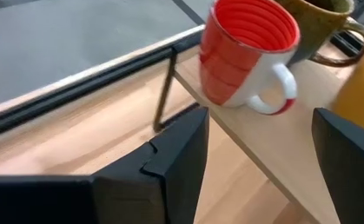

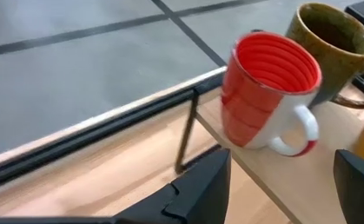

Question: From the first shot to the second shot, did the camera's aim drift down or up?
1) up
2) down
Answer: 1

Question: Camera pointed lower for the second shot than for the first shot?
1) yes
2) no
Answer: 2

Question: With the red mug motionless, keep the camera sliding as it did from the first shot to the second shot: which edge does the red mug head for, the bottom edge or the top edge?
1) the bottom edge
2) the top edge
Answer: 1

